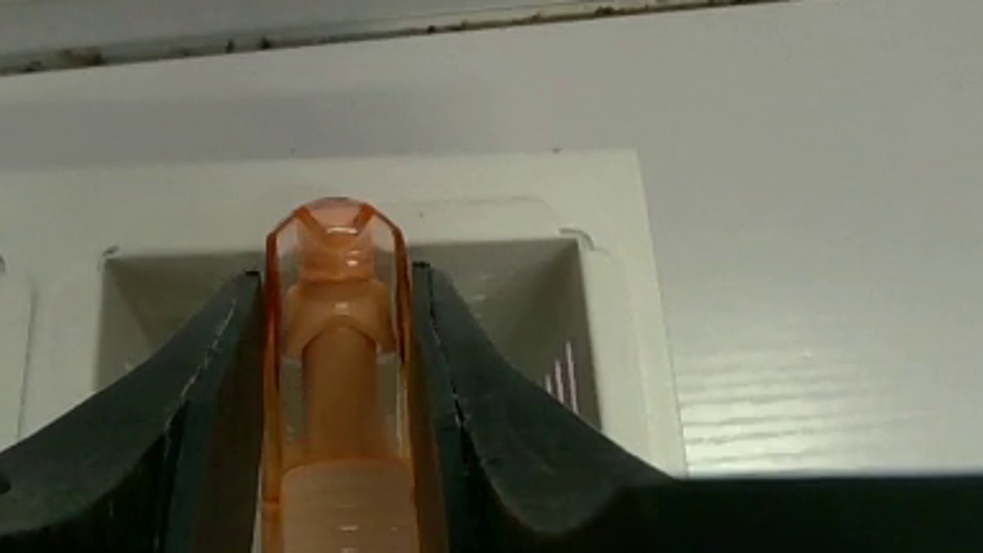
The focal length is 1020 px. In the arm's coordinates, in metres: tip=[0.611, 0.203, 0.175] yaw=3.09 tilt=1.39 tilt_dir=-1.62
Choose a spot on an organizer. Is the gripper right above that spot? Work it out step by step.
Organizer: at (613, 221)
Where the gripper would land: (337, 297)
Offset right in the picture ≈ 0.043 m
Offset up in the picture ≈ 0.013 m
Picture right, in the arm's axes = (cos(yaw), sin(yaw)) = (cos(3.09), sin(3.09)) = (-0.999, 0.052)
Picture up, in the arm's axes = (-sin(yaw), cos(yaw)) = (-0.052, -0.999)
Move = offset right × picture right + offset up × picture up = 0.043 × (-0.999, 0.052) + 0.013 × (-0.052, -0.999) = (-0.044, -0.011) m
Target = tip + move = (0.611, 0.203) + (-0.044, -0.011) = (0.567, 0.192) m
Distance to move = √((-0.044)² + (-0.011)²) = 0.045 m
Lined up (within 0.02 m)? 0.045 ≥ 0.02, so no
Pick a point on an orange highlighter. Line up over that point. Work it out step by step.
Orange highlighter: at (339, 518)
Where the gripper would land: (337, 297)
Offset right in the picture ≈ 0.001 m
Offset up in the picture ≈ -0.031 m
Picture right, in the arm's axes = (cos(yaw), sin(yaw)) = (cos(3.09), sin(3.09)) = (-0.999, 0.052)
Picture up, in the arm's axes = (-sin(yaw), cos(yaw)) = (-0.052, -0.999)
Move = offset right × picture right + offset up × picture up = 0.001 × (-0.999, 0.052) + (-0.031) × (-0.052, -0.999) = (0.001, 0.031) m
Target = tip + move = (0.611, 0.203) + (0.001, 0.031) = (0.612, 0.234) m
Distance to move = √(0.001² + 0.031²) = 0.031 m
Already lined up (within 0.02 m)? 0.031 ≥ 0.02, so no
